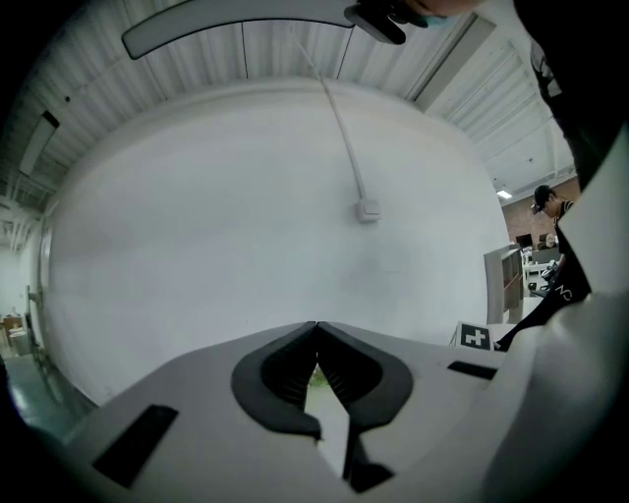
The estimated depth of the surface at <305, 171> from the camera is 58 centimetres.
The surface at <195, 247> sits 47 centimetres from the camera.
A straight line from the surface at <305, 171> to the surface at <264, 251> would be 37 centimetres long.
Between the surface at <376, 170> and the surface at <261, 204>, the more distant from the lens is the surface at <376, 170>.
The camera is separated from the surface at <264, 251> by 51 centimetres.
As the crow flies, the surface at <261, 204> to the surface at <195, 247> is 30 centimetres.
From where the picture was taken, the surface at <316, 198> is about 57 centimetres away.
